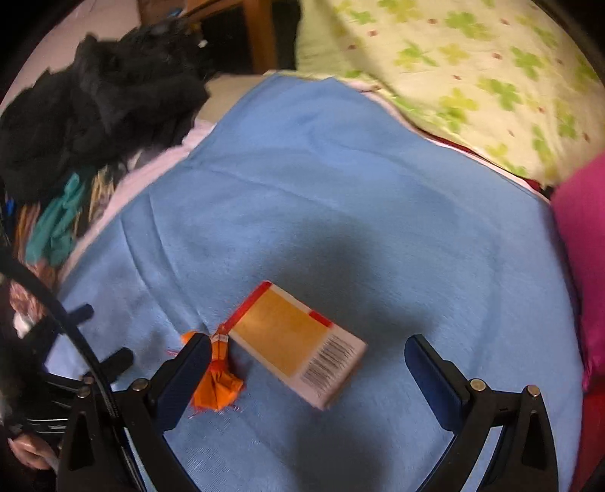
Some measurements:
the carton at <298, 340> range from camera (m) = 0.133
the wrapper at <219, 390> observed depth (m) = 0.150
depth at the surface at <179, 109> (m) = 0.406
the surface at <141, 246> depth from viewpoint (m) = 0.255
